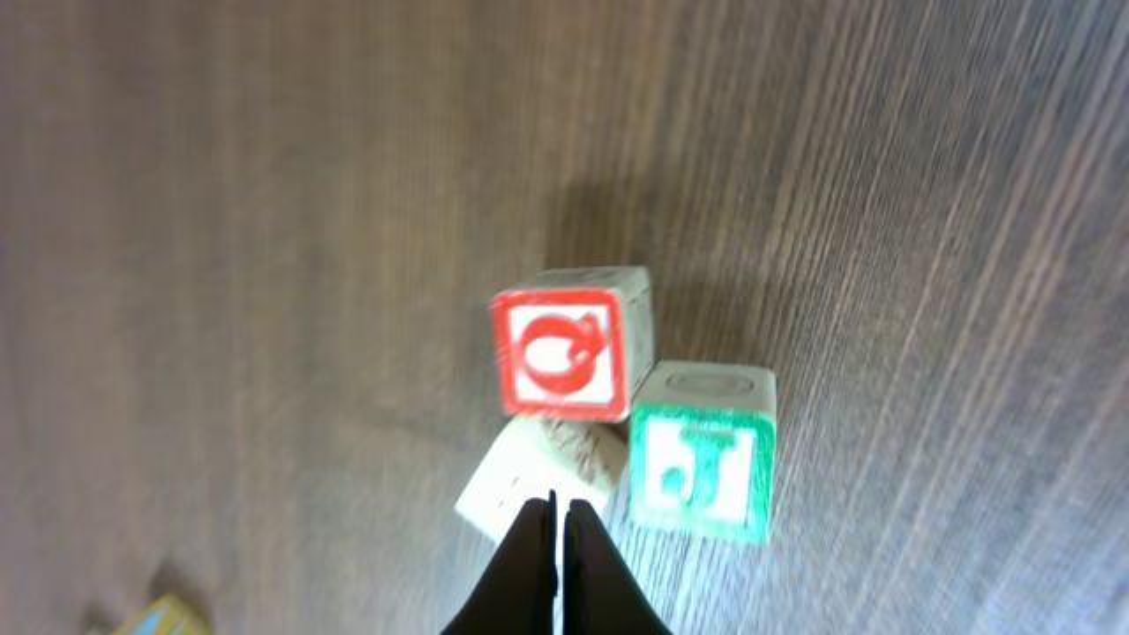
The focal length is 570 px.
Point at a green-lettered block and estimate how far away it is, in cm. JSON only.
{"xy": [702, 408], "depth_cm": 12.4}
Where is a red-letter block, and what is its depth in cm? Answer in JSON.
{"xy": [574, 334], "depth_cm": 12.5}
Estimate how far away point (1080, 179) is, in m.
0.112
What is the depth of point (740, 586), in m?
0.159
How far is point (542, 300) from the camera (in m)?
0.125
